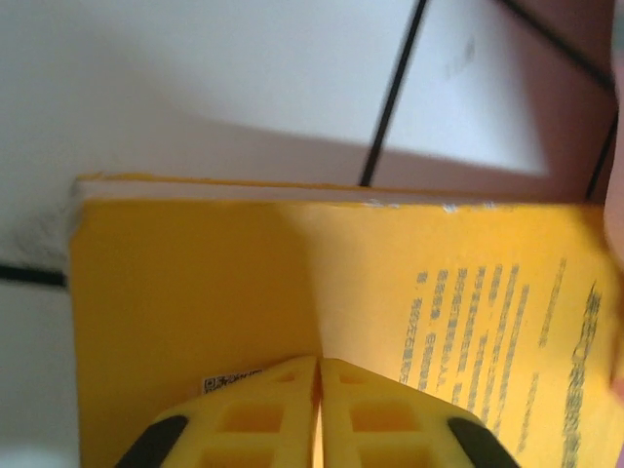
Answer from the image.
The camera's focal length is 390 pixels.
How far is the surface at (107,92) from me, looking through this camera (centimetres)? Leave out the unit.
7.1
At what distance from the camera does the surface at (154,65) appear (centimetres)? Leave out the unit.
7.4
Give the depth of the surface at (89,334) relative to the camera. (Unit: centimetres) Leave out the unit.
6.9
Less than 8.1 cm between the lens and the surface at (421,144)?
No.
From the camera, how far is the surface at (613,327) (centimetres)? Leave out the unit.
14.7
